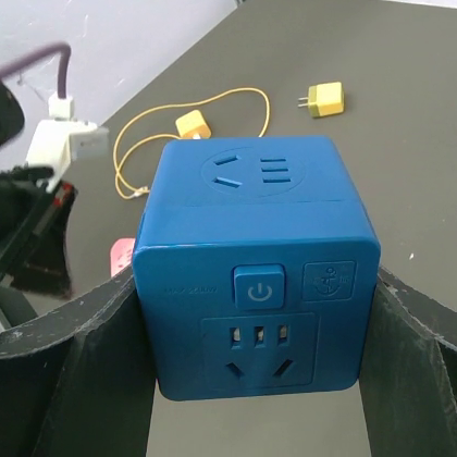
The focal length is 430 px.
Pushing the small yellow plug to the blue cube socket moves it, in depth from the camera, closer
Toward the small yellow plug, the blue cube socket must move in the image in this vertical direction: up.
